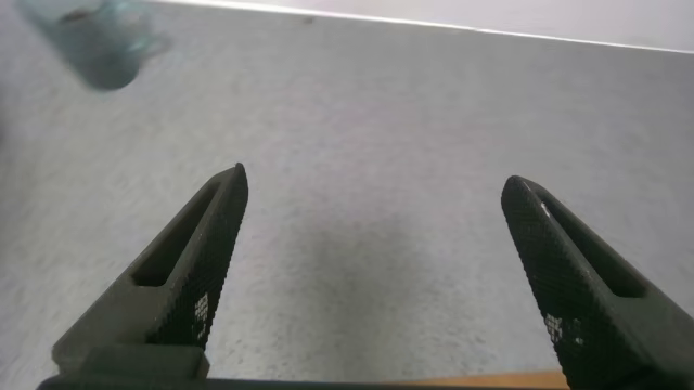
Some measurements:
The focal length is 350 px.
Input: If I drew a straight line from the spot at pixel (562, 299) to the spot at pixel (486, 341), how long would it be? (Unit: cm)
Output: about 34.7 cm
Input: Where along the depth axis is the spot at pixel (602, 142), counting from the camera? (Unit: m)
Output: about 0.558 m
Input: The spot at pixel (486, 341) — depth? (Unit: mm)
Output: about 391 mm
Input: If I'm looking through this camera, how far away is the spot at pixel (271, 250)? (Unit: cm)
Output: about 40.2 cm
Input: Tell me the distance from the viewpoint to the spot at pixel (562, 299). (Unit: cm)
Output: about 8.8 cm
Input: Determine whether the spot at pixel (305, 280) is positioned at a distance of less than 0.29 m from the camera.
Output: no
